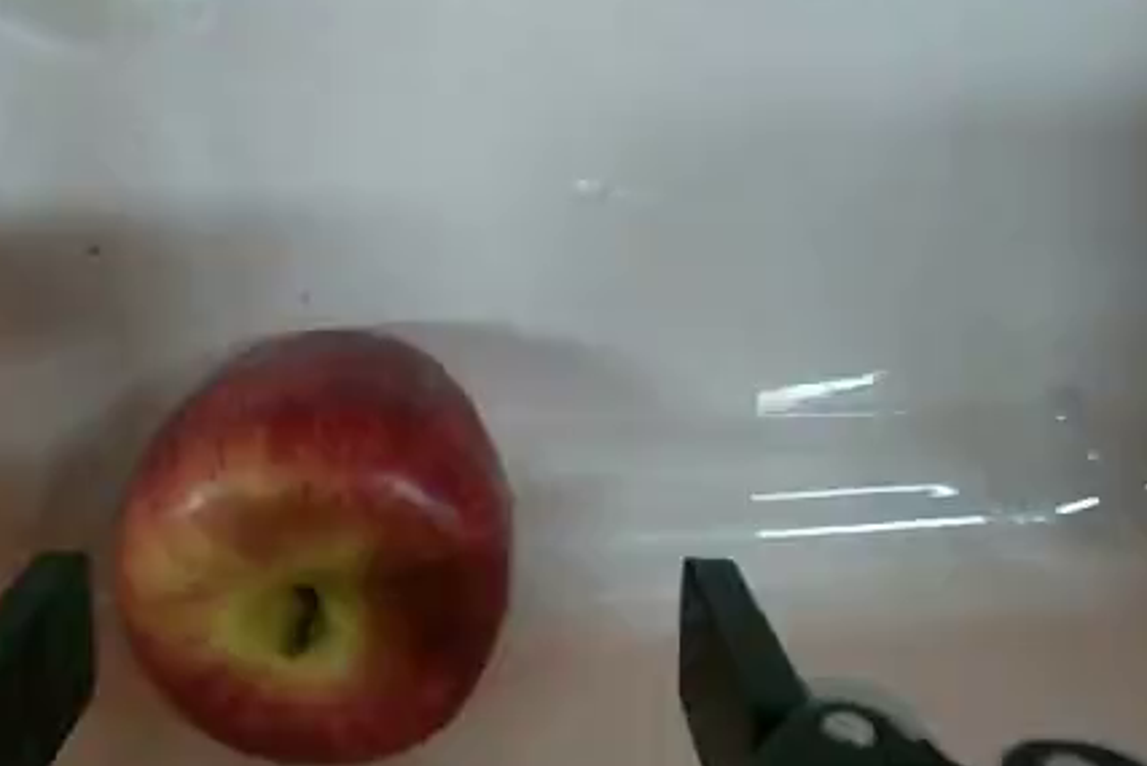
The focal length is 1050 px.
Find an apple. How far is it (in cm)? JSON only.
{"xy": [315, 517], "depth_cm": 17.3}
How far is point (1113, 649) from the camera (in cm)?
22.4
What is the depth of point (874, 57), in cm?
21.6
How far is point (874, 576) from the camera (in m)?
0.239
